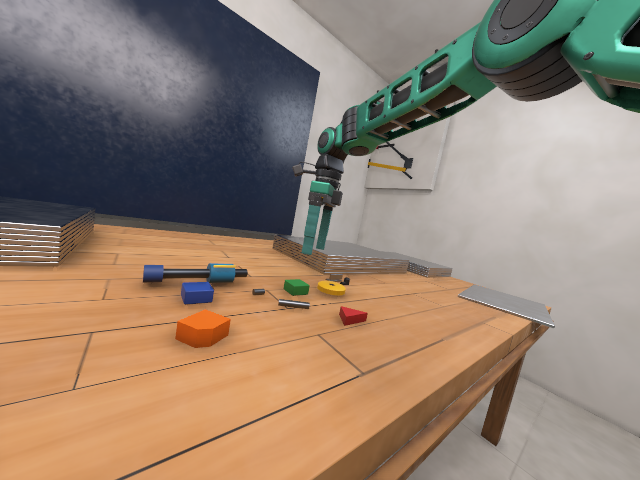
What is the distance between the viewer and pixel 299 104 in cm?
225.8

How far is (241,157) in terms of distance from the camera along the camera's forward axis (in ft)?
6.646

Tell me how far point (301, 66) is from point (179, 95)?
116.8 cm

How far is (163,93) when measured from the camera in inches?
63.93

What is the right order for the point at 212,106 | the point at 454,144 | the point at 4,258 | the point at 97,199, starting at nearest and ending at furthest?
1. the point at 4,258
2. the point at 97,199
3. the point at 212,106
4. the point at 454,144

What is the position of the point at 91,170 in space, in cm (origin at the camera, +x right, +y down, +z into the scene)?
(-148.4, -45.1, 148.3)

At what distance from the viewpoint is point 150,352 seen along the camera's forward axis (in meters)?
0.317

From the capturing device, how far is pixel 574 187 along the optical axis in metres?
1.730

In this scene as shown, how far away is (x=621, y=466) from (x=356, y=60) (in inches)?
152.21

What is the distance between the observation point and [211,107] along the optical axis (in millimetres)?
1816

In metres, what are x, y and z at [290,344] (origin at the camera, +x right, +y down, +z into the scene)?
(-0.052, 0.183, 0.400)

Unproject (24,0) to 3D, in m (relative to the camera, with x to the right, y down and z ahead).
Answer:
(-1.569, -1.271, 1.212)

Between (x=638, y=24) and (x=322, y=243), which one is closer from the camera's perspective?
(x=638, y=24)

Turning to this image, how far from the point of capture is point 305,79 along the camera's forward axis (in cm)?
224.5

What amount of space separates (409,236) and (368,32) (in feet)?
7.303

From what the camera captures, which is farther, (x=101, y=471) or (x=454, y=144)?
(x=454, y=144)

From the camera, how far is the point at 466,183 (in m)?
2.308

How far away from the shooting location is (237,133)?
1968 mm

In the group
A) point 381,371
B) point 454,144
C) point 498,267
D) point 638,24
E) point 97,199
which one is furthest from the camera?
point 454,144

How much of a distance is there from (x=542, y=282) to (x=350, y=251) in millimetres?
1769

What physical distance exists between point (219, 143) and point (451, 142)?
233.1 centimetres

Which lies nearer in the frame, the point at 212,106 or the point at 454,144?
the point at 212,106

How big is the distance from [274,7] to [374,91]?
148.2cm
